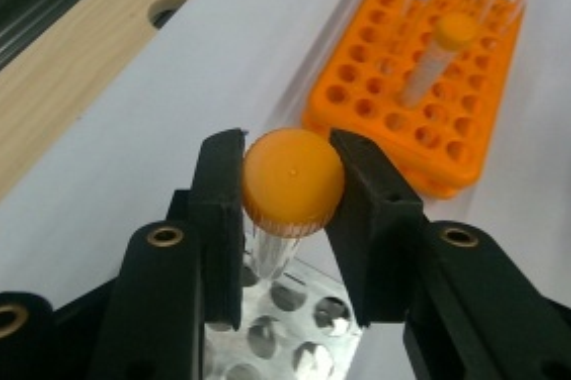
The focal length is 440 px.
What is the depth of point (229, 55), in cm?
37.9
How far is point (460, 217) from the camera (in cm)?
32.1
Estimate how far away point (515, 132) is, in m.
0.36
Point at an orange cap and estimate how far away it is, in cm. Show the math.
Pixel: (294, 168)
Opposite edges: (293, 130), (293, 237)
Apparent size = 237 − 130 = 107 px
True size ≈ 2.2 cm
Depth = focal length × true size / apparent size = 440 × 2.2 / 107 = 9.0 cm
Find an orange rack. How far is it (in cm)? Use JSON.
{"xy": [432, 136], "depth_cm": 30.1}
